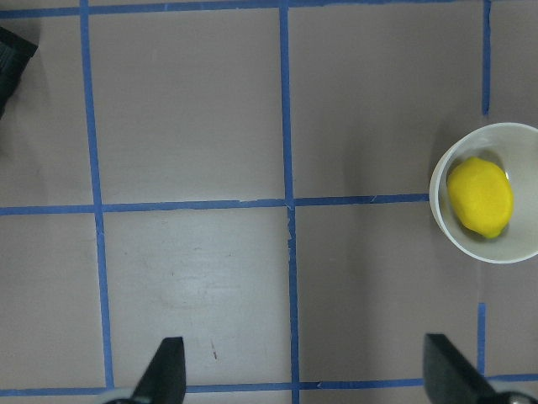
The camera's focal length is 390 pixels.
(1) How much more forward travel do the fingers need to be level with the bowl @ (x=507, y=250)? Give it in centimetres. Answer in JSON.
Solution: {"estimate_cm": 27.9}
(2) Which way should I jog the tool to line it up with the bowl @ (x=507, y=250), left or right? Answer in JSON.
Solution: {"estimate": "right"}
